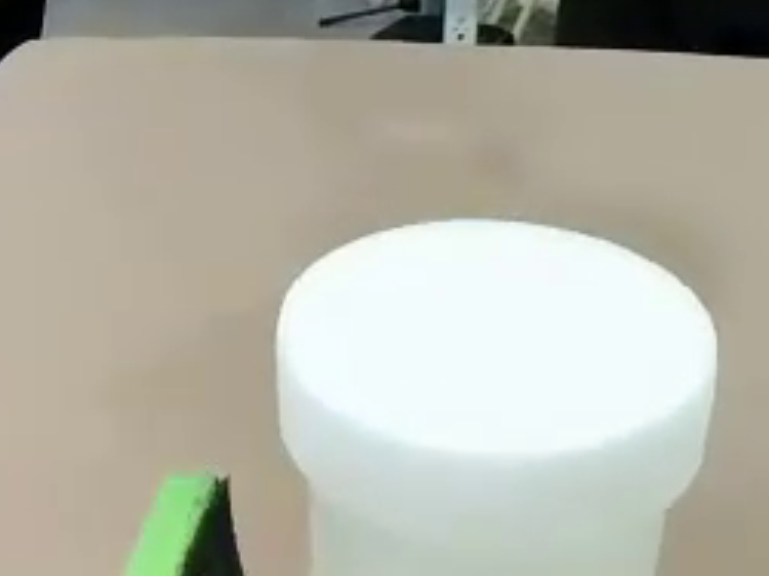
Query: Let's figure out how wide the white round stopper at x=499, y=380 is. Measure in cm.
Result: 4.5
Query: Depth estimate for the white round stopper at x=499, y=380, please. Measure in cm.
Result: 10.9
